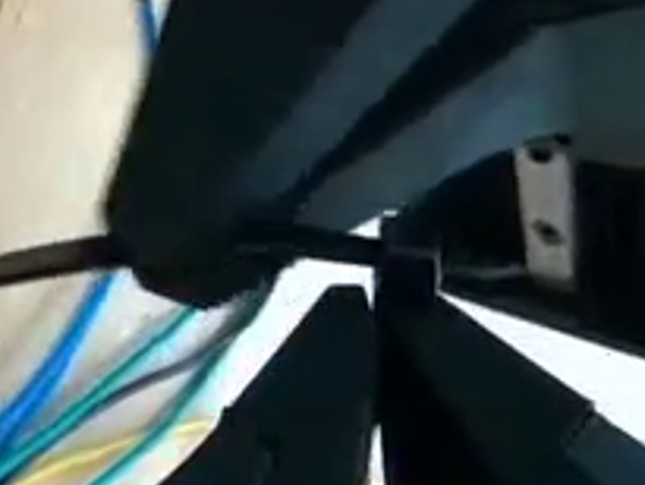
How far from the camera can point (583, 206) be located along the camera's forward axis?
18.4 centimetres

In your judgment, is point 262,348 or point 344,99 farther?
point 262,348

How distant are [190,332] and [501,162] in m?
0.086

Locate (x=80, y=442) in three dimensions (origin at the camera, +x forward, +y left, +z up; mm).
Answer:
(203, 47, -39)

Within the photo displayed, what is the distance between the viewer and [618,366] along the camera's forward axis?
16.55 inches

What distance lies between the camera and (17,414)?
19.4cm

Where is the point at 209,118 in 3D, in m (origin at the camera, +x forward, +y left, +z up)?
(0.103, 0.011, 0.013)

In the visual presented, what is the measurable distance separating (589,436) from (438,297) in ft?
0.094

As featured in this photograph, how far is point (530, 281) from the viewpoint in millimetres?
191

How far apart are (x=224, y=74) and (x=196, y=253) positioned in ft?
0.062

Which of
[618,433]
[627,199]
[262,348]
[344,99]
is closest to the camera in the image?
[618,433]

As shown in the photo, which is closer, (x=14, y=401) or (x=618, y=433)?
(x=618, y=433)

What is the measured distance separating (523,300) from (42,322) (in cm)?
9.4

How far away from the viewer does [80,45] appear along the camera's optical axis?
24.0 cm

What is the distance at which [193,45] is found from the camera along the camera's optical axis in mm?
106

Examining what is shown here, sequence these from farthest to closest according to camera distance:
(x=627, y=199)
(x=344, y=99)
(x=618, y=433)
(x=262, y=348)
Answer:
1. (x=262, y=348)
2. (x=627, y=199)
3. (x=344, y=99)
4. (x=618, y=433)

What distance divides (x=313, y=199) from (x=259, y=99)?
0.014 m

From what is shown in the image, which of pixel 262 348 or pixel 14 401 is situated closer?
pixel 14 401

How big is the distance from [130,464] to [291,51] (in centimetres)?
13.0

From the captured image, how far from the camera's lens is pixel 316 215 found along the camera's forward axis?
113mm

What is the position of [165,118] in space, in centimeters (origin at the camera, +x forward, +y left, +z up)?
(10.4, 1.6, 1.3)

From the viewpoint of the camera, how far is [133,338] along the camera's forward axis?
0.223m

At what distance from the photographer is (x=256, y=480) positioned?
65mm
